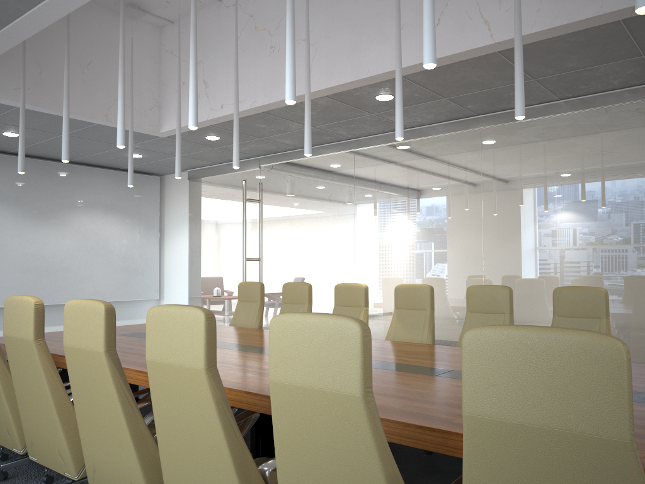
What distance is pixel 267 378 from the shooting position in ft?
11.2

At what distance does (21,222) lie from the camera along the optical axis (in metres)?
9.24

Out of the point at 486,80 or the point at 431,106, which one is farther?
the point at 431,106

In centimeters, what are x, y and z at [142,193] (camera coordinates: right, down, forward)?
(-355, -96, 1104)

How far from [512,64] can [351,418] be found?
449cm

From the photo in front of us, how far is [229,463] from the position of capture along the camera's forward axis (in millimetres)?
2379

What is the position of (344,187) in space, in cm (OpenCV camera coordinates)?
(34, -83, 849)

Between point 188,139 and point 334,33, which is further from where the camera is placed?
point 188,139

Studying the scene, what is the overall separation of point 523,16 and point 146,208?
27.4 ft

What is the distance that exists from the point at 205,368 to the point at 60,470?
74.7 inches

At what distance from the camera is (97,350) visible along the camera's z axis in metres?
2.88

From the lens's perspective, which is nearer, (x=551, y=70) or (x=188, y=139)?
(x=551, y=70)

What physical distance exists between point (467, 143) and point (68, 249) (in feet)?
23.0

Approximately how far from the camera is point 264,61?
658 cm

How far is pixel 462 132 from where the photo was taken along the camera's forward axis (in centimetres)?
730

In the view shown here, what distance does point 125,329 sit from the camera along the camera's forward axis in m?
6.23

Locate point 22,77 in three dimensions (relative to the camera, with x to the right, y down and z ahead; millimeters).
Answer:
(-3306, -1807, 6153)

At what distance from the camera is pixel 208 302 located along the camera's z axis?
410 inches

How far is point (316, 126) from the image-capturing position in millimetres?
7648

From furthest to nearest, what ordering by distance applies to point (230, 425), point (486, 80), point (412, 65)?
point (486, 80) > point (412, 65) > point (230, 425)

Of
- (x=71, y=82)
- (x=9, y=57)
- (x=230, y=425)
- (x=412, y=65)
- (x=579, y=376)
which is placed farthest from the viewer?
(x=71, y=82)

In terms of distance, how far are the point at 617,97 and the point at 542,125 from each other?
833 mm

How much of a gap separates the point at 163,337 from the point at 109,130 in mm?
6025
